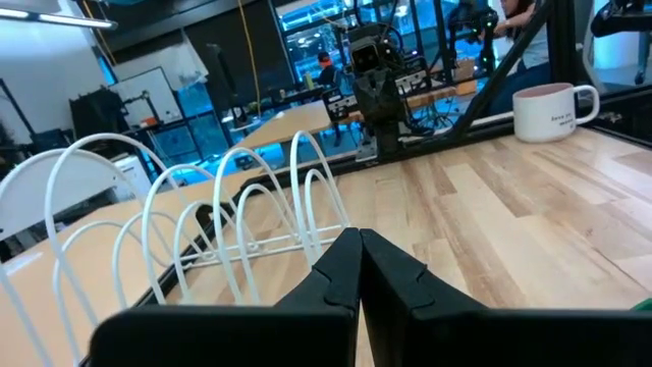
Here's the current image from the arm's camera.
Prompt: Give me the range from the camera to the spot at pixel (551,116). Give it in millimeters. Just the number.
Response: 523

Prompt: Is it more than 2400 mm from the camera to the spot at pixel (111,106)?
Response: yes

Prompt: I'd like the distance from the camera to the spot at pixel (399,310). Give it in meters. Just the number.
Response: 0.064

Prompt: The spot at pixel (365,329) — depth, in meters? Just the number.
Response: 0.297

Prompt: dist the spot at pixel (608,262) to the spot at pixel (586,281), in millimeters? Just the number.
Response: 34

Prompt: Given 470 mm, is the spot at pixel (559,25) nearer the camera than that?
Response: no

